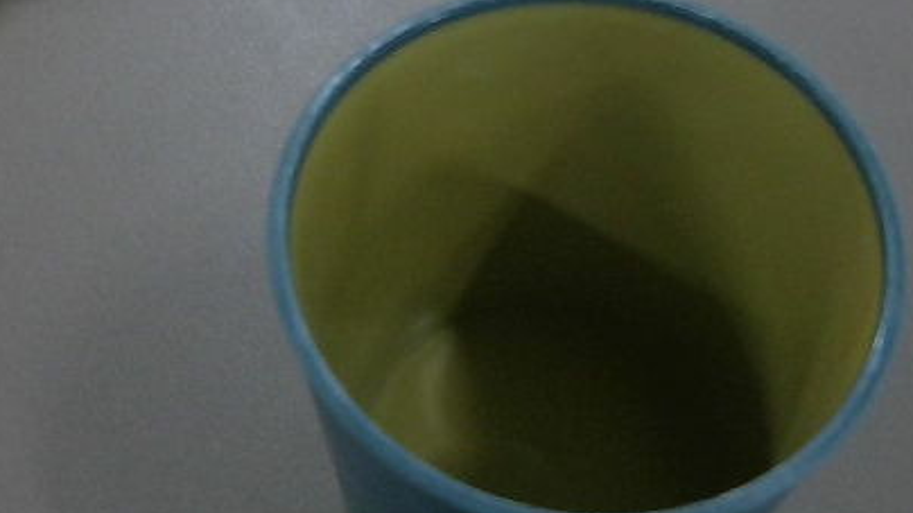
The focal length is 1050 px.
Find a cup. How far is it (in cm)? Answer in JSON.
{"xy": [588, 240], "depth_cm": 20.4}
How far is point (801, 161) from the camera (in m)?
0.155
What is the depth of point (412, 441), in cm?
21.2
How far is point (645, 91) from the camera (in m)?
0.171
